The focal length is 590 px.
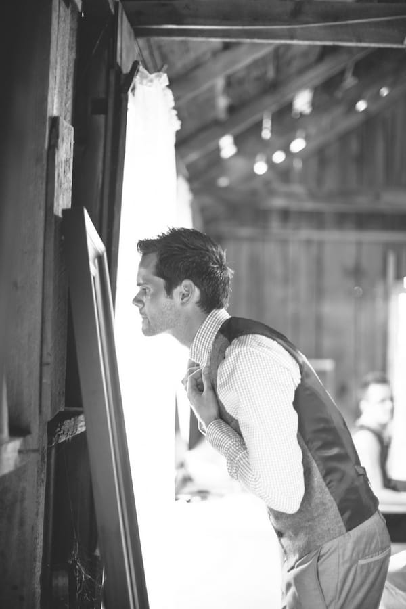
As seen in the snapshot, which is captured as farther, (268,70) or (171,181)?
(268,70)

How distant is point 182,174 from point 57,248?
395 centimetres

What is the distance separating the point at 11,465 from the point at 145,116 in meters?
1.68

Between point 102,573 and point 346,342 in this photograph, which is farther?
point 346,342

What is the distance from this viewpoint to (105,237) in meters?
2.16

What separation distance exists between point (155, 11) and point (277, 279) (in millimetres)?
5613

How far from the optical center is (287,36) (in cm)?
271

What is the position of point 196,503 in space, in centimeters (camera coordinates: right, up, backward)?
(-4, -123, -365)

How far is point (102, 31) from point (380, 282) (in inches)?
248

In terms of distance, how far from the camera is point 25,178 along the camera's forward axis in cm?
143

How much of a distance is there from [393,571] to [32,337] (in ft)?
5.87

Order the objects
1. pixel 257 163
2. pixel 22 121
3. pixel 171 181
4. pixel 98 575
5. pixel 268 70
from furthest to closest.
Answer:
pixel 257 163 → pixel 268 70 → pixel 171 181 → pixel 98 575 → pixel 22 121

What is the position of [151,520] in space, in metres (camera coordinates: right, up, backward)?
(-0.20, -0.84, -2.31)

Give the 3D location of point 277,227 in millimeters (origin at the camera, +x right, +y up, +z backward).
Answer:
(1007, 1044, -7965)

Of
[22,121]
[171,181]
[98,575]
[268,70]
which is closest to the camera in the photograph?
[22,121]

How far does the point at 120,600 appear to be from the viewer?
1384mm

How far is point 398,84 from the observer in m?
6.74

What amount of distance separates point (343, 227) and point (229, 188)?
6.05 ft

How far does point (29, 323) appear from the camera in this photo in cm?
143

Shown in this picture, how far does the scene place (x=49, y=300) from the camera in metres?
1.45

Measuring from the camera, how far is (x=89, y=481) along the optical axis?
2088mm

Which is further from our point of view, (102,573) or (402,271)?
(402,271)

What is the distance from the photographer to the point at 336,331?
7836 millimetres
